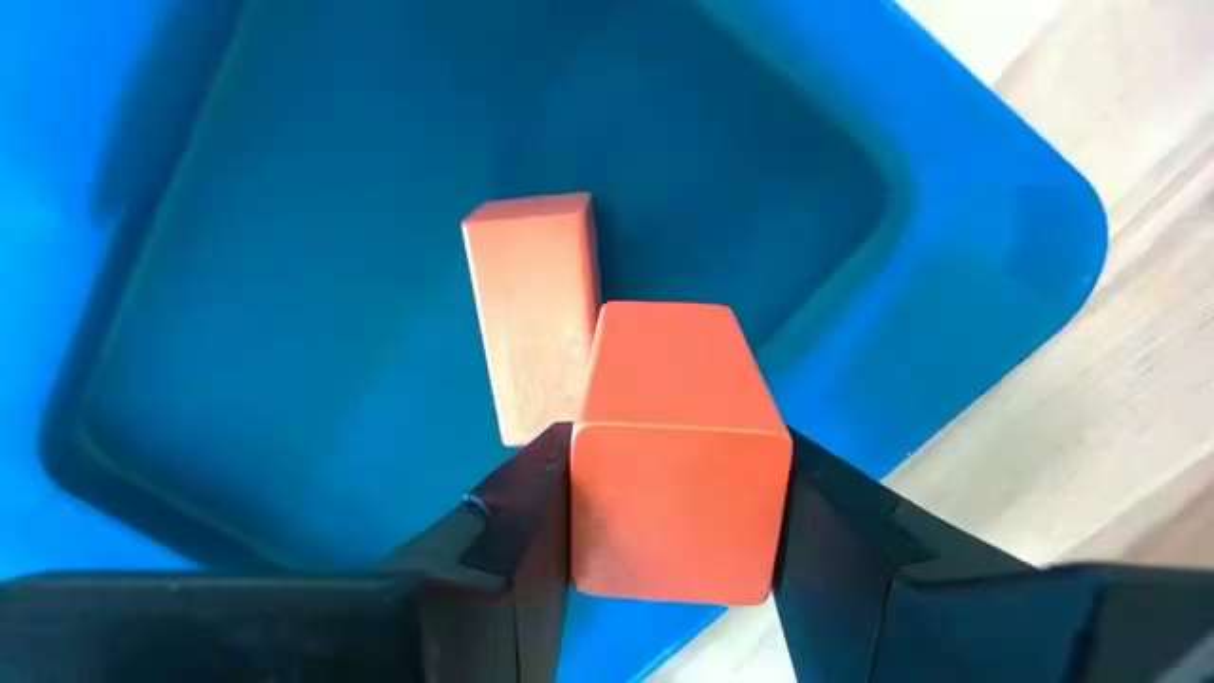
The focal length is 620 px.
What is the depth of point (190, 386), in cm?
20.2
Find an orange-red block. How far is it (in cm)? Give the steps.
Pixel: (680, 463)
Edge pixels: (574, 446), (789, 458)
Size in the image = sqrt((789 - 574)**2 + (458 - 446)**2) = 215 px
Physical size ~ 3.0 cm
Depth = focal length * physical size / size in the image = 620 * 3.0 / 215 = 8.7 cm
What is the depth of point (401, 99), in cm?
16.3
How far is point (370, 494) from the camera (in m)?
0.21
